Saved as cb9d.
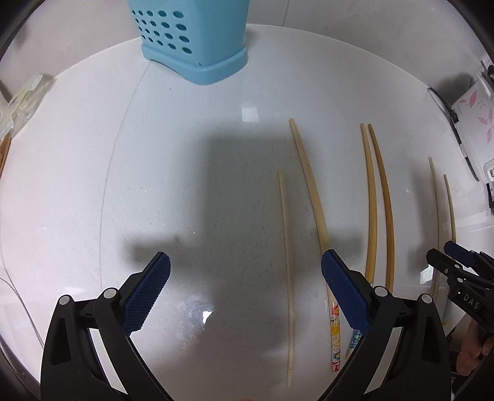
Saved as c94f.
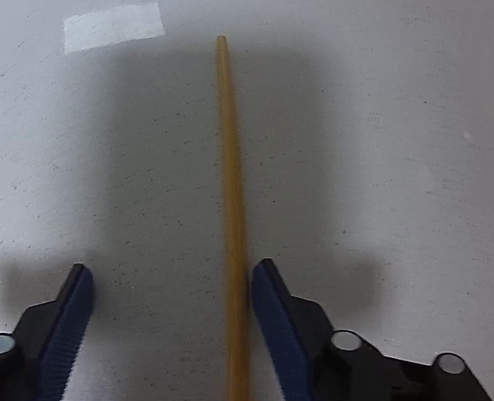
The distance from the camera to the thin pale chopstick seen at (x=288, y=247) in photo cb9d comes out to 5.4 inches.
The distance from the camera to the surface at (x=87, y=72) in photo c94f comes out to 5.4 inches.
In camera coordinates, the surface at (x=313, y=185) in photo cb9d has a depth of 5.9 inches.
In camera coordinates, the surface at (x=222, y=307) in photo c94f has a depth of 5.1 inches.
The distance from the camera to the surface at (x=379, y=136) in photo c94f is 6.1 inches.
